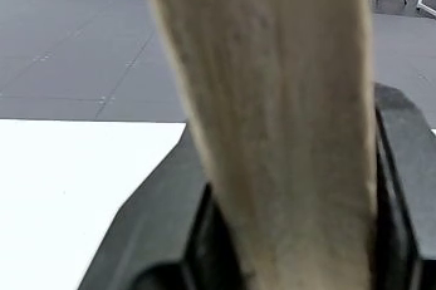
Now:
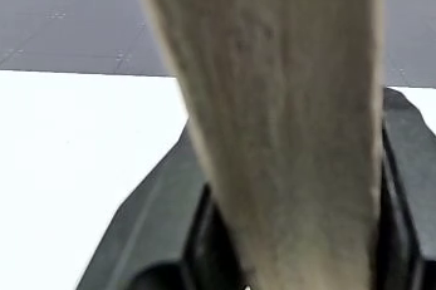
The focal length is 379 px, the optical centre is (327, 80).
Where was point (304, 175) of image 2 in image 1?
moved
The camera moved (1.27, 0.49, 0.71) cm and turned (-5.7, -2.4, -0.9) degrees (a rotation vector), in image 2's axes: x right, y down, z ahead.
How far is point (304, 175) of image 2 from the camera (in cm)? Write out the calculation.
In image 1: it moved, so can't triangulate
Depth by eye ~ 5.7 cm
